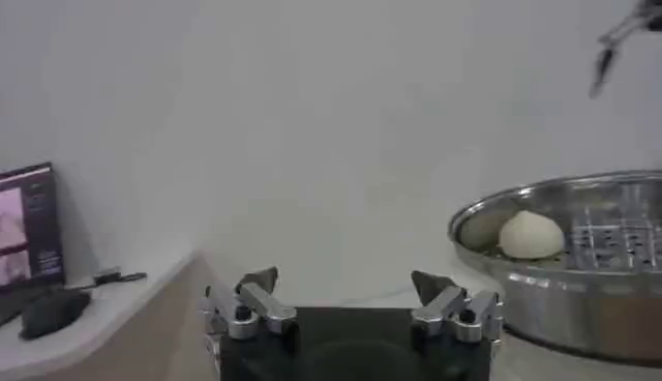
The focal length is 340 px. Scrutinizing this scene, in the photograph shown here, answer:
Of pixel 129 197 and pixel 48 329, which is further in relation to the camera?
pixel 129 197

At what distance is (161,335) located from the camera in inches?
30.47

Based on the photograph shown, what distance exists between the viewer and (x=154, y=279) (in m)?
0.59

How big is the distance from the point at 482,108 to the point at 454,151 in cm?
9.6

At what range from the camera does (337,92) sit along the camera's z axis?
2.178ft

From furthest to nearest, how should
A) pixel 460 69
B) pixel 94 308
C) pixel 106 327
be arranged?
1. pixel 460 69
2. pixel 94 308
3. pixel 106 327

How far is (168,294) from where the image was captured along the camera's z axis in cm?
75.5

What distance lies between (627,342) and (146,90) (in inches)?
31.14

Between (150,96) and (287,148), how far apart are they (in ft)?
0.96

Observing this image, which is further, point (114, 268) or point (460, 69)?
point (114, 268)

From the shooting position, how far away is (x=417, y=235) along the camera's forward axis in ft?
2.33

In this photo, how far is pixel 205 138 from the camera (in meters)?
0.69

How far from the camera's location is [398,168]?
2.249 ft

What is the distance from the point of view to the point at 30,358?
408 mm

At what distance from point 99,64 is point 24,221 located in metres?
0.37

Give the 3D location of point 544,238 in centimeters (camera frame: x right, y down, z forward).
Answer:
(27.3, 6.0, 42.8)

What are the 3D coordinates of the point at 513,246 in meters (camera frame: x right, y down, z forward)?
(0.241, 0.073, 0.442)

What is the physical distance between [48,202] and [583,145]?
1.09m

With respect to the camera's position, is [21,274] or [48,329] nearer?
[48,329]

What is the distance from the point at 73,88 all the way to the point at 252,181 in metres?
0.40

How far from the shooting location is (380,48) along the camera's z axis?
64.4cm

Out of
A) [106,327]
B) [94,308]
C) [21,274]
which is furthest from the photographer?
[21,274]

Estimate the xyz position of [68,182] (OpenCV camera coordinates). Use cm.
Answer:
(-55.0, -1.7, 71.7)
